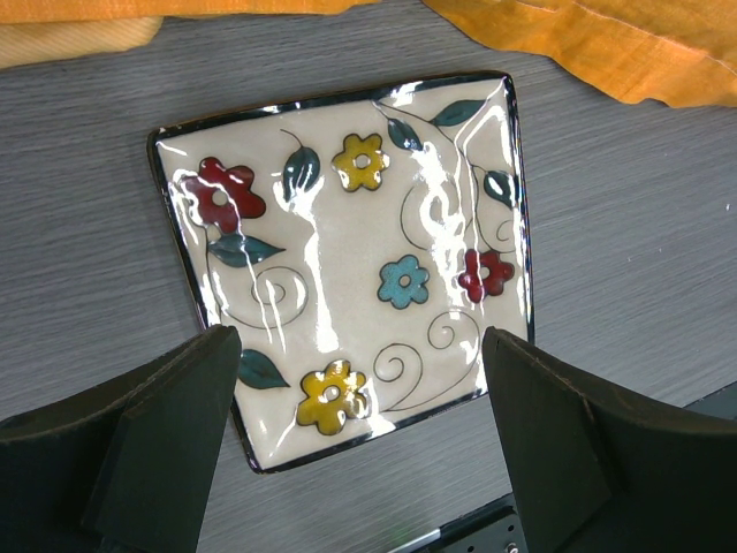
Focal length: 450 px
1. Measured from the camera, is the surface at (175, 360) farther than the surface at (592, 371)? Format: JSON
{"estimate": false}
2. Measured from the camera, is the surface at (518, 290) farther than the surface at (35, 252)? Format: JSON
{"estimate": true}
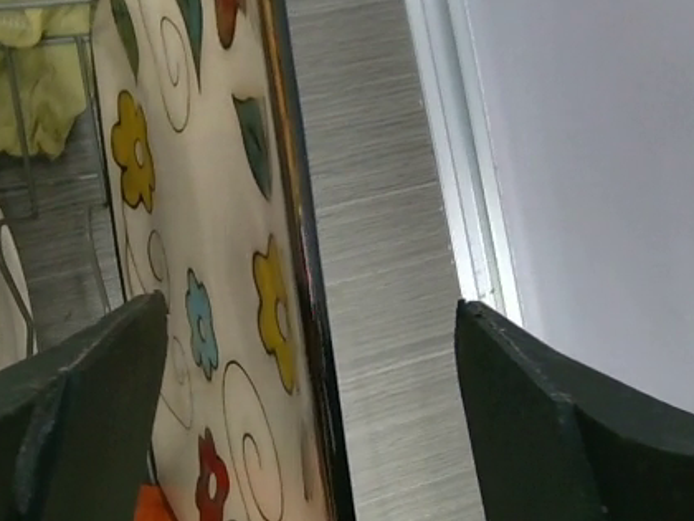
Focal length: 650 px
3. Measured from the camera, is the surface at (118, 371) farther than the surface at (303, 30)? Format: JSON
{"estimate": false}
4. Measured from the camera, is the surface at (7, 513) farther than the surface at (399, 57)? Format: JSON
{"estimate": false}
